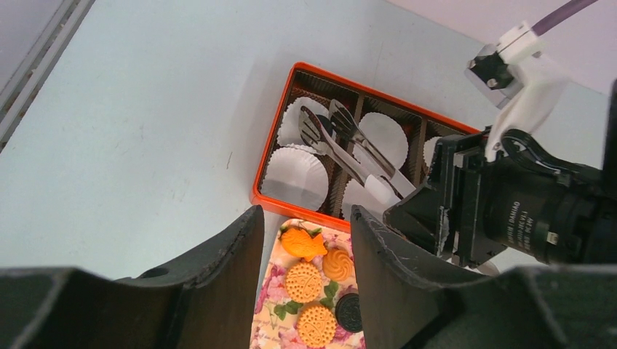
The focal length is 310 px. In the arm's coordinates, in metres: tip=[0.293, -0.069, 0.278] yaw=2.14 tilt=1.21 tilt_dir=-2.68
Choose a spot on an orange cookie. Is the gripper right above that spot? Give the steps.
Orange cookie: at (316, 320)
Spot straight below the gripper: (253, 254)
Gap right in the image ≈ 0.077 m
Gap up in the image ≈ -0.078 m
Image right, in the arm's axes = (cos(yaw), sin(yaw)) = (cos(2.14), sin(2.14)) = (-0.539, 0.842)
Image up, in the arm's axes = (-sin(yaw), cos(yaw)) = (-0.842, -0.539)
Move = gap right × image right + gap up × image up = 0.077 × (-0.539, 0.842) + (-0.078) × (-0.842, -0.539) = (0.024, 0.107) m
Target = tip + move = (0.293, -0.069) + (0.024, 0.107) = (0.317, 0.038) m
Length of the move = √(0.024² + 0.107²) = 0.110 m
Lined up (within 0.02 m)? 0.110 ≥ 0.02, so no
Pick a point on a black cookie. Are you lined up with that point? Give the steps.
Black cookie: at (348, 305)
Spot straight below the gripper: (253, 254)
Gap right in the image ≈ 0.119 m
Gap up in the image ≈ -0.063 m
Image right, in the arm's axes = (cos(yaw), sin(yaw)) = (cos(2.14), sin(2.14)) = (-0.539, 0.842)
Image up, in the arm's axes = (-sin(yaw), cos(yaw)) = (-0.842, -0.539)
Move = gap right × image right + gap up × image up = 0.119 × (-0.539, 0.842) + (-0.063) × (-0.842, -0.539) = (-0.011, 0.134) m
Target = tip + move = (0.293, -0.069) + (-0.011, 0.134) = (0.282, 0.065) m
Length of the move = √((-0.011)² + 0.134²) = 0.134 m
Lined up (within 0.02 m)? 0.134 ≥ 0.02, so no
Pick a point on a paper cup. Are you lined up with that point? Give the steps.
Paper cup: at (294, 185)
Spot straight below the gripper: (253, 254)
Gap right in the image ≈ 0.050 m
Gap up in the image ≈ 0.091 m
Image right, in the arm's axes = (cos(yaw), sin(yaw)) = (cos(2.14), sin(2.14)) = (-0.539, 0.842)
Image up, in the arm's axes = (-sin(yaw), cos(yaw)) = (-0.842, -0.539)
Move = gap right × image right + gap up × image up = 0.050 × (-0.539, 0.842) + 0.091 × (-0.842, -0.539) = (-0.104, -0.007) m
Target = tip + move = (0.293, -0.069) + (-0.104, -0.007) = (0.189, -0.076) m
Length of the move = √((-0.104)² + (-0.007)²) = 0.104 m
Lined up (within 0.02 m)? 0.104 ≥ 0.02, so no
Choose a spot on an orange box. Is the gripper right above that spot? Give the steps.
Orange box: at (313, 83)
Spot straight below the gripper: (253, 254)
Gap right in the image ≈ 0.072 m
Gap up in the image ≈ 0.238 m
Image right, in the arm's axes = (cos(yaw), sin(yaw)) = (cos(2.14), sin(2.14)) = (-0.539, 0.842)
Image up, in the arm's axes = (-sin(yaw), cos(yaw)) = (-0.842, -0.539)
Move = gap right × image right + gap up × image up = 0.072 × (-0.539, 0.842) + 0.238 × (-0.842, -0.539) = (-0.239, -0.068) m
Target = tip + move = (0.293, -0.069) + (-0.239, -0.068) = (0.054, -0.137) m
Length of the move = √((-0.239)² + (-0.068)²) = 0.248 m
Lined up (within 0.02 m)? 0.248 ≥ 0.02, so no
